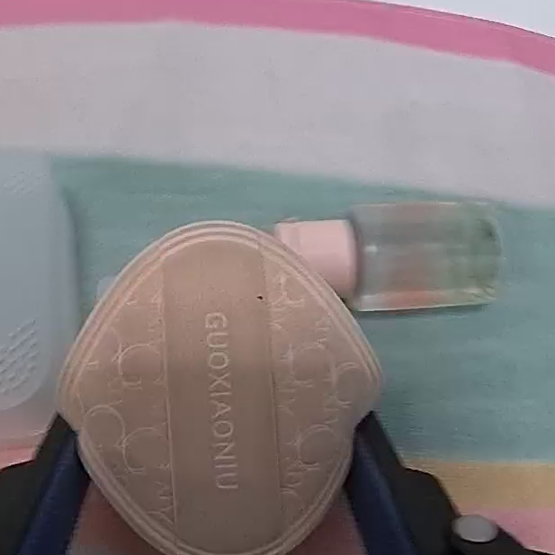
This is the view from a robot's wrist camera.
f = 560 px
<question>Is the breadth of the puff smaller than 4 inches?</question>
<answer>yes</answer>
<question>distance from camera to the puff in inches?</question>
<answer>4.1</answer>
